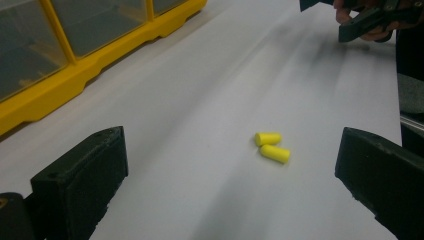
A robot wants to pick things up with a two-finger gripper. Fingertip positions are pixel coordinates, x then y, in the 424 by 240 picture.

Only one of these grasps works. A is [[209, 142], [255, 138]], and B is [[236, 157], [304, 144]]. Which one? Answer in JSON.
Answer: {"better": "B", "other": "finger_hits_object"}

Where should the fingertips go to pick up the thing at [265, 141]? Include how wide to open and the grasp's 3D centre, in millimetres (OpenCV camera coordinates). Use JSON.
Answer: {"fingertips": [[247, 152], [292, 148]], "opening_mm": 45, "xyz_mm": [54, 28, 202]}

